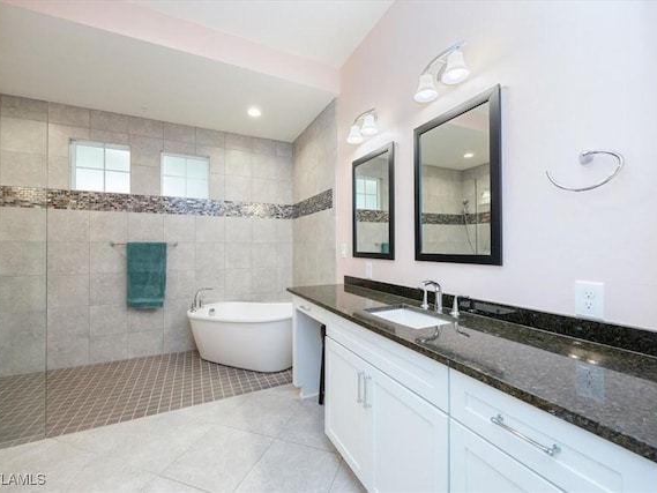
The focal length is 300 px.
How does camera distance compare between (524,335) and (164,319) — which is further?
(164,319)

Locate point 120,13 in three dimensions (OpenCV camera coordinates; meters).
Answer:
(-1.37, -1.54, 2.03)

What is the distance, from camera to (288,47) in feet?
8.14

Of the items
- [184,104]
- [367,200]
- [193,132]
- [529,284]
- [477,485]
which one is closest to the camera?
[477,485]

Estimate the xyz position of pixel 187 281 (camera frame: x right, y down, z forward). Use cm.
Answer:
(-159, 39, 346)

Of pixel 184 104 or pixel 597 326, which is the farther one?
pixel 184 104

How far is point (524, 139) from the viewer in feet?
3.99

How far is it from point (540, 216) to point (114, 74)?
3.11m

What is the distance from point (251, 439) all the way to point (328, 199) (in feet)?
6.62

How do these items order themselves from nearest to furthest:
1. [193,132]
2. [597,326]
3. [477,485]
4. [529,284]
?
[477,485] < [597,326] < [529,284] < [193,132]

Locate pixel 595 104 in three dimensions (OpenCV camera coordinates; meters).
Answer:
(0.89, -0.47, 0.99)

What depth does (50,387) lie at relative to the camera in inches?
102

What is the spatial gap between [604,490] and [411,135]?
173 cm

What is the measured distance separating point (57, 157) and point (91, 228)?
724 millimetres

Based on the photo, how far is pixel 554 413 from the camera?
2.00ft

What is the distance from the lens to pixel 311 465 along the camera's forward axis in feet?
5.38

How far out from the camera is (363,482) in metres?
1.34

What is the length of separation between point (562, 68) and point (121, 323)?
13.0 ft

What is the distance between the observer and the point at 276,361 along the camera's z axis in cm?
284

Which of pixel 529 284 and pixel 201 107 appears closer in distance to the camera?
pixel 529 284

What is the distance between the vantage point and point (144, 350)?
329cm

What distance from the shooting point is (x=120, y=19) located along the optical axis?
2023 mm

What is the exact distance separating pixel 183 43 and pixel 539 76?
2.26 metres
